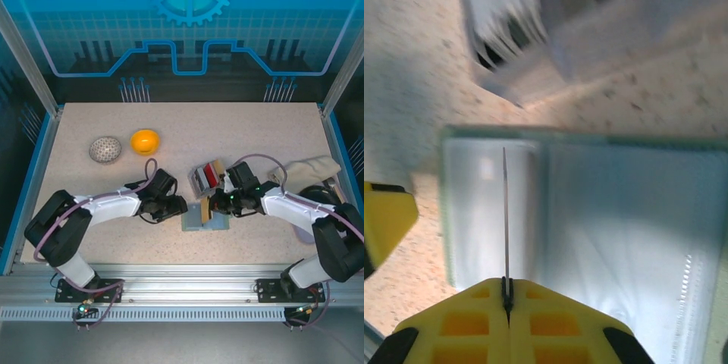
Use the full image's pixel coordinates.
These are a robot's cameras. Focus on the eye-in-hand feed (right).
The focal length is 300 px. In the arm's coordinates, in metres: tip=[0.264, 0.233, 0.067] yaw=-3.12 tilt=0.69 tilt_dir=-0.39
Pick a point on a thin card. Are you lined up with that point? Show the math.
Thin card: at (504, 213)
Going straight down, the gripper lands at: (579, 243)
Error right in the picture ≈ -0.042 m
Error up in the picture ≈ 0.007 m
Picture right, in the arm's axes = (cos(yaw), sin(yaw)) = (cos(-3.12), sin(-3.12)) = (-1.000, -0.022)
Picture up, in the arm's axes = (-sin(yaw), cos(yaw)) = (0.022, -1.000)
Move = error right * picture right + error up * picture up = -0.042 * (-1.000, -0.022) + 0.007 * (0.022, -1.000) = (0.042, -0.006) m
New position = tip + move = (0.264, 0.233) + (0.042, -0.006) = (0.306, 0.227) m
Distance to move = sqrt(0.042^2 + (-0.006)^2) = 0.042 m
Lined up (within 0.02 m)? 0.042 >= 0.02, so no
